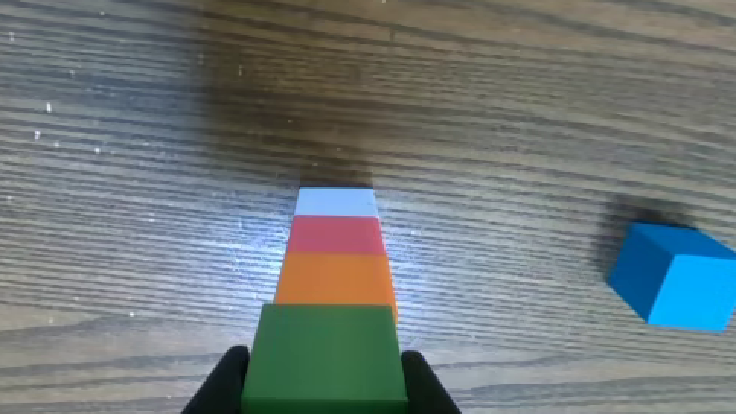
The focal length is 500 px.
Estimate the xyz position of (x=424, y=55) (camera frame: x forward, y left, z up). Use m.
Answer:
(0.160, -0.017, 0.047)

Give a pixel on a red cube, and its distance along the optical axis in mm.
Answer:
(337, 233), 134 mm

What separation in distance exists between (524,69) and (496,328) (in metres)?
0.096

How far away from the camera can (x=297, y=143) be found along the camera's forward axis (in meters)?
0.167

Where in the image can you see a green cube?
[323,346]

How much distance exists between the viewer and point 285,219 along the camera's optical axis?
0.176 meters

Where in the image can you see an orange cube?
(337, 277)

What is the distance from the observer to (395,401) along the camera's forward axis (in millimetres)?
79

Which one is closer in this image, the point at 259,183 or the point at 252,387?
the point at 252,387

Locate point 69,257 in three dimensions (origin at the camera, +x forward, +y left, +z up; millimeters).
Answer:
(175, 111, -19)

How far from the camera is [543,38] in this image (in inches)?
6.35

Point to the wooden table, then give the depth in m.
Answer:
(19, 128), 0.158 m

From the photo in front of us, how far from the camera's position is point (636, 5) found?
160mm

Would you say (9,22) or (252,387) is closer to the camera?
(252,387)

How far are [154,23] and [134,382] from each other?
14.0 centimetres

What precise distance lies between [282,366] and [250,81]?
0.341ft

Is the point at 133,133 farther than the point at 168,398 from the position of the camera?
No

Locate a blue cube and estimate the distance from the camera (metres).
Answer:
(680, 273), 0.163 metres

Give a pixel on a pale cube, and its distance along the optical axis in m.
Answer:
(336, 201), 0.157 m

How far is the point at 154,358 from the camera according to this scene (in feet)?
0.628

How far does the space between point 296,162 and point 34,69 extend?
9.0 centimetres

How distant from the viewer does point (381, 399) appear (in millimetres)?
79

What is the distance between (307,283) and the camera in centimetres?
10.8
